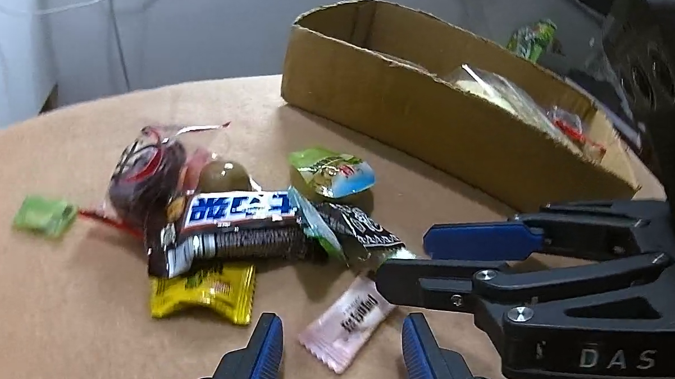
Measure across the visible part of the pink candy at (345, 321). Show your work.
Physical span ≈ 2.1 cm
Edge pixels: (330, 306), (366, 342)
Span in pixels = √((366 - 330)² + (342 - 306)²) = 51 px
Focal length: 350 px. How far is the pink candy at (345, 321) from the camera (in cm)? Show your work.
Distance from the camera = focal length × physical span / span in pixels = 350 × 2.1 / 51 = 14.4 cm
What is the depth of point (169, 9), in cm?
45.9
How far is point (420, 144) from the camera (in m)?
0.21
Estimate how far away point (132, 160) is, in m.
0.13
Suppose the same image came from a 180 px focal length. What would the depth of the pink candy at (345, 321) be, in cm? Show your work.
Distance from the camera = focal length × physical span / span in pixels = 180 × 2.1 / 51 = 7.4 cm
